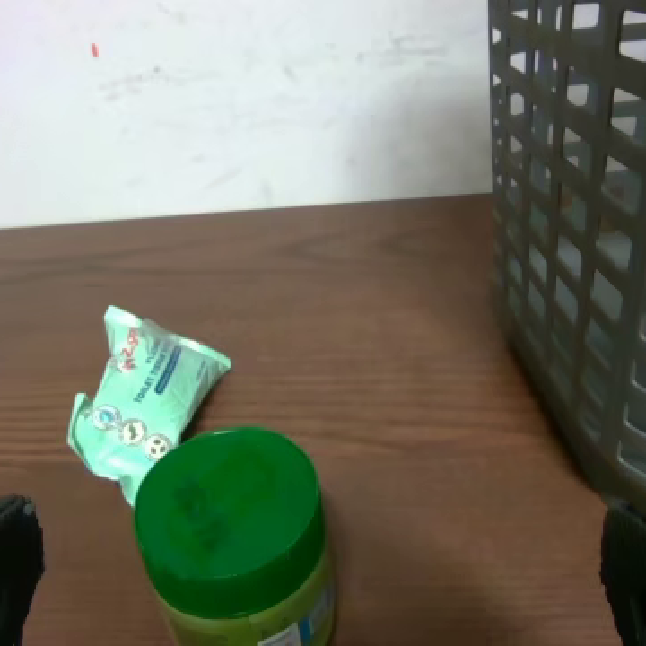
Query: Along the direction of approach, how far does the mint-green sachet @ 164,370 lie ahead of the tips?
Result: Depth-wise, along the approach, the mint-green sachet @ 164,370 lies in front of the fingers by 22.1 cm.
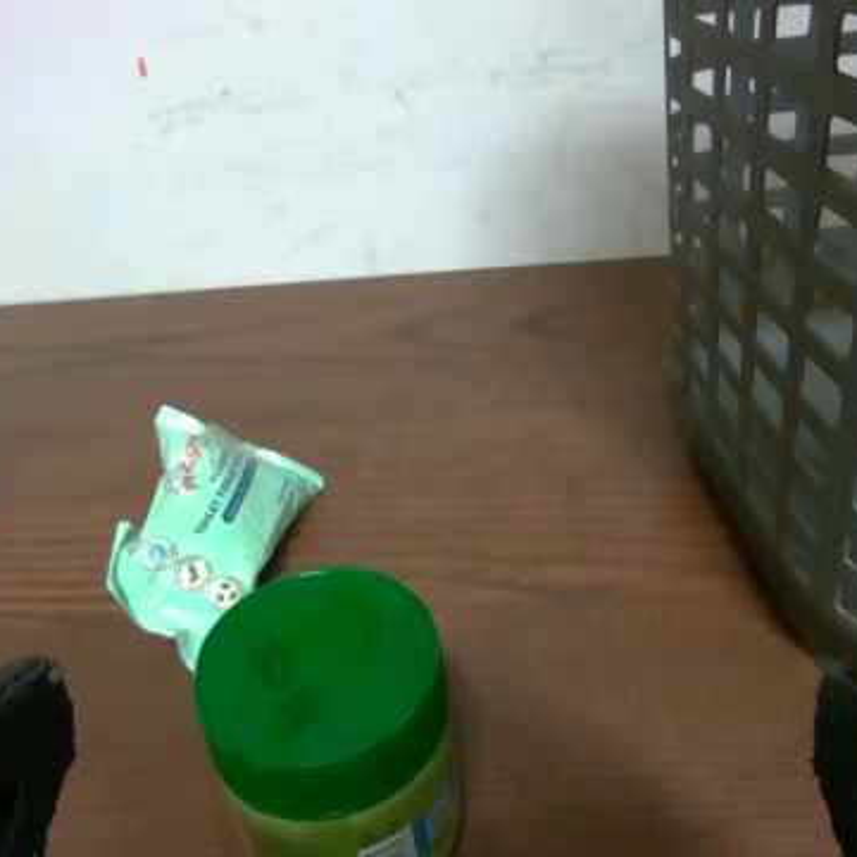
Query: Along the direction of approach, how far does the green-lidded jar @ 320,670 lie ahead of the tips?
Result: Depth-wise, along the approach, the green-lidded jar @ 320,670 lies in front of the fingers by 8.4 cm.
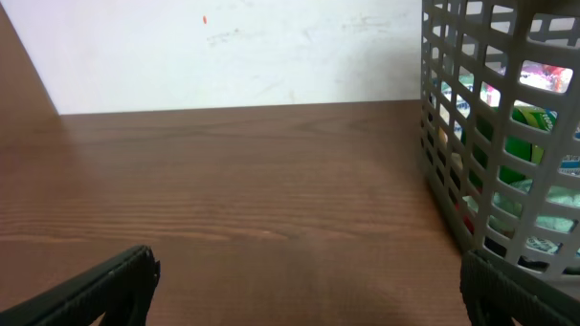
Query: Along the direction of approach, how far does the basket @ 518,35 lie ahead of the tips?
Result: Depth-wise, along the approach, the basket @ 518,35 lies in front of the fingers by 9.7 cm.
